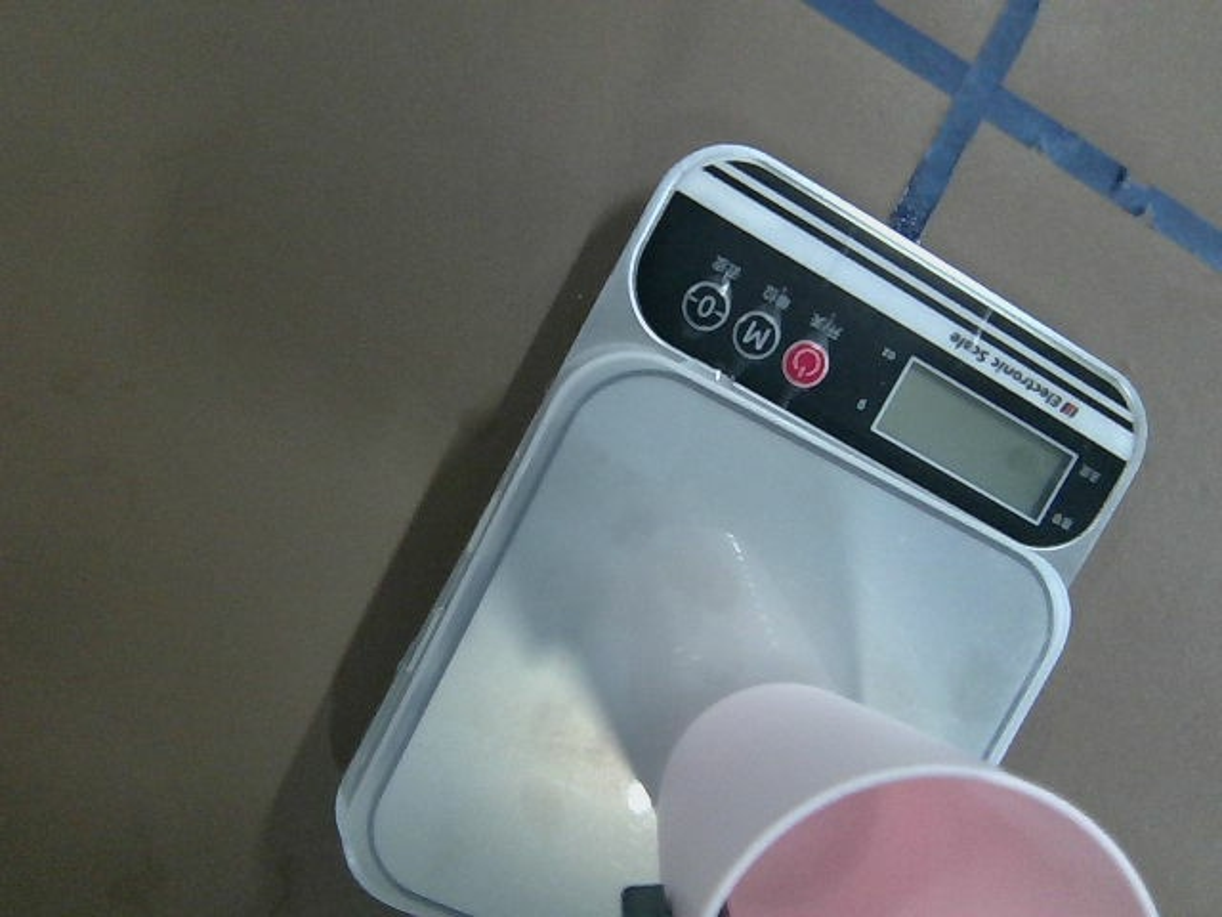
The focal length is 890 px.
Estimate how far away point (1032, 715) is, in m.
0.27
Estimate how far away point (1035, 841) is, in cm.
18.7
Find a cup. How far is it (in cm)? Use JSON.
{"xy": [808, 807], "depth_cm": 15.2}
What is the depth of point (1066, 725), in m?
0.27
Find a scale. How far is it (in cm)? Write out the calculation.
Location: (808, 463)
Endpoints: (499, 487), (1000, 756)
Apparent span = √((1000 - 499)² + (756 - 487)²) = 569 px
Real span ≈ 14.7 cm
Distance = focal length · real span / apparent span = 890 · 14.7 / 569 = 23.0 cm
